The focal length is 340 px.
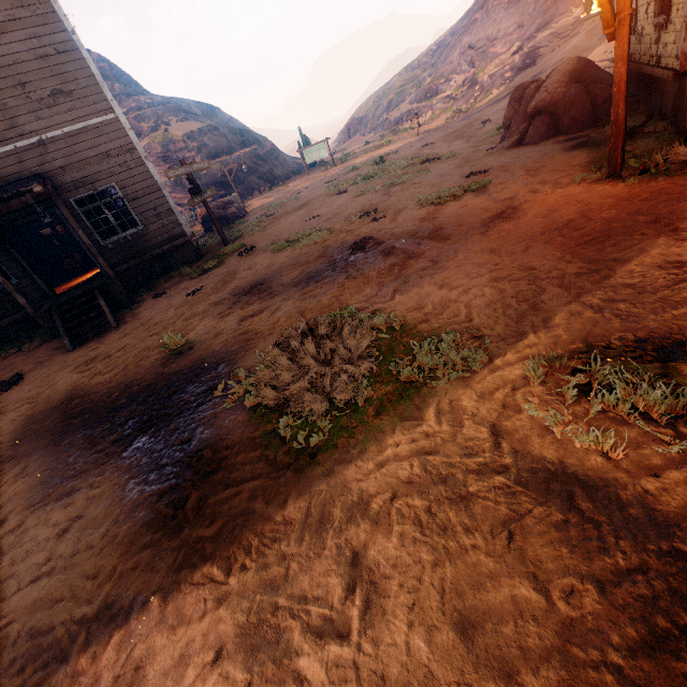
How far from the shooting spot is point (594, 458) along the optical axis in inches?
87.7

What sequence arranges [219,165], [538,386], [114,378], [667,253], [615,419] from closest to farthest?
[615,419]
[538,386]
[667,253]
[114,378]
[219,165]

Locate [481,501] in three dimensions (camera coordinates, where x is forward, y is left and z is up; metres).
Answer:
(2.25, -0.90, -1.04)

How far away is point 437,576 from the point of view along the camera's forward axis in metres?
1.98

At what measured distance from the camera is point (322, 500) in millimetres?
2617

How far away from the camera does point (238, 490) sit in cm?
295

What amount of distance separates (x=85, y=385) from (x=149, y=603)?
17.9 feet

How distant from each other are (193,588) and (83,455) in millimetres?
3048

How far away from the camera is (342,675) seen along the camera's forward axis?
1781 millimetres

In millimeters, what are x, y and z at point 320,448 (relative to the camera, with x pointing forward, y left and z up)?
(3055, 205, -931)

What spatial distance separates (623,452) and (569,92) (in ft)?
38.1

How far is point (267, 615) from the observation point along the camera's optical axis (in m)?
2.10

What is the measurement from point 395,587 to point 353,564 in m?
0.30

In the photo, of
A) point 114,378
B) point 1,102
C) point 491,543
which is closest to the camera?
point 491,543

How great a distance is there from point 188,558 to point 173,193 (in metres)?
30.8

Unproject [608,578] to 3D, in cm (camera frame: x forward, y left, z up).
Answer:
(174, -134, -119)

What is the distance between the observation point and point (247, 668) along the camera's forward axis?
6.29 ft

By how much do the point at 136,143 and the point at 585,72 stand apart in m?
13.8

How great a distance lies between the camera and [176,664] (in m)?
2.05

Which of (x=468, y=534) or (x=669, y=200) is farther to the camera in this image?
(x=669, y=200)

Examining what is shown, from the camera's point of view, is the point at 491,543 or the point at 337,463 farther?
the point at 337,463

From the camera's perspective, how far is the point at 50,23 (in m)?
9.58

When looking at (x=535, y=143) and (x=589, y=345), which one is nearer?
(x=589, y=345)
